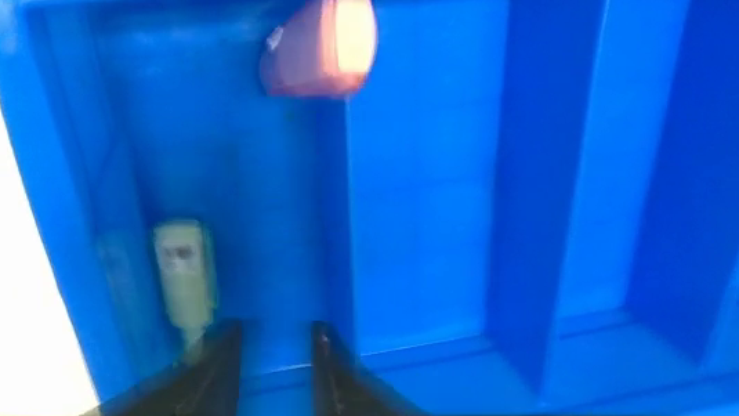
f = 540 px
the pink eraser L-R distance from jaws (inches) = right by 0.5
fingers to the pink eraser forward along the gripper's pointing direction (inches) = 1.9
